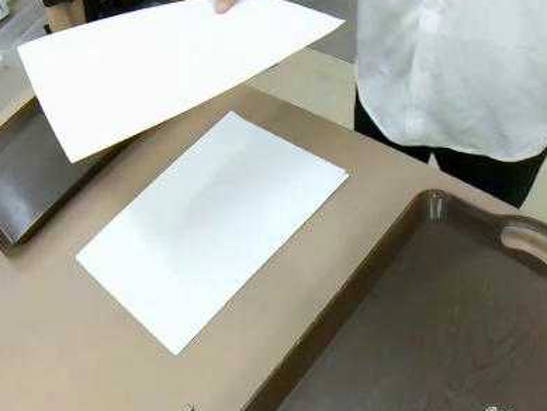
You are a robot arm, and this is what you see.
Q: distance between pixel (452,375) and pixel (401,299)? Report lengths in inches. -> 3.7 in
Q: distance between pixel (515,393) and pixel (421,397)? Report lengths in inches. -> 3.6 in
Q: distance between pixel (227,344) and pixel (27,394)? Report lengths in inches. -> 10.1 in
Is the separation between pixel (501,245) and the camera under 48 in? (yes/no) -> yes
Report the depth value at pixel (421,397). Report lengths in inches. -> 17.0 in
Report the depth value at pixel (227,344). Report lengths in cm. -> 51.3 cm
